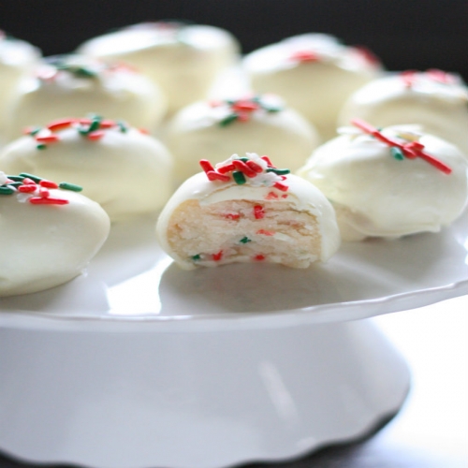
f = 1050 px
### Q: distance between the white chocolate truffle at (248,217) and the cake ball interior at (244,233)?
0.3 centimeters

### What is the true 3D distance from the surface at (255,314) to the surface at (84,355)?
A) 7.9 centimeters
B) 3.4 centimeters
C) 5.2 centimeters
C) 5.2 centimeters

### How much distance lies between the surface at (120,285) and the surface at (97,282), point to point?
0.5 centimeters

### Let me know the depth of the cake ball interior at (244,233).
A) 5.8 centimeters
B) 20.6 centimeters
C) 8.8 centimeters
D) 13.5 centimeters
B) 20.6 centimeters

